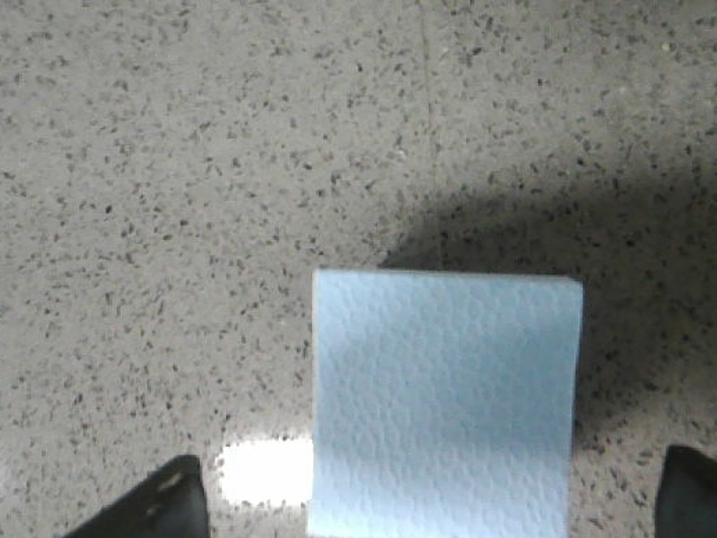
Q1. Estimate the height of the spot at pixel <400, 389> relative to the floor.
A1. Approximately 61mm

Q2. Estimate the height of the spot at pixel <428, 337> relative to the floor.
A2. Approximately 60mm

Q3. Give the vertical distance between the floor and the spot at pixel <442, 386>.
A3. Approximately 60mm

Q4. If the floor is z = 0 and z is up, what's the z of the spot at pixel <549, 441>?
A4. Approximately 61mm

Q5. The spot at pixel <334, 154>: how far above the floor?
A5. Approximately 0mm

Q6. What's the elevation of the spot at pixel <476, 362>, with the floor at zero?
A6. Approximately 60mm

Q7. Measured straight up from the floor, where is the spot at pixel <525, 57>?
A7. Approximately 0mm

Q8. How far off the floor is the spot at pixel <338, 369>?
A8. Approximately 61mm

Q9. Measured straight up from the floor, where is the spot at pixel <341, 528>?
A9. Approximately 61mm

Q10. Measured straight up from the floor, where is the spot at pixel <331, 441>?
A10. Approximately 61mm

